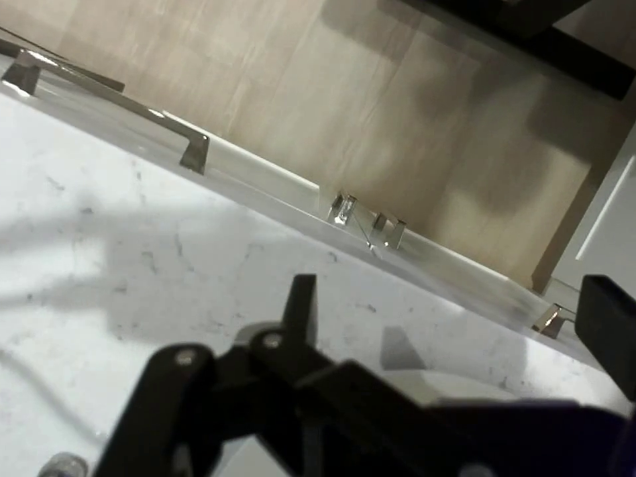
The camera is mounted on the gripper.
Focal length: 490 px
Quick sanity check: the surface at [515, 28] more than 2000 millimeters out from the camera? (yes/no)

no

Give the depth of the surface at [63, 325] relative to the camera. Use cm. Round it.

23 centimeters

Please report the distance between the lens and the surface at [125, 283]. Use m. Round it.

0.23 meters

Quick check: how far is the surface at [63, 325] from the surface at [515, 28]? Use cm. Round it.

106 centimeters

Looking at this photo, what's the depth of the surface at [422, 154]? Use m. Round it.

1.16 meters

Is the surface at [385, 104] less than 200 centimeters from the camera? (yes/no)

yes

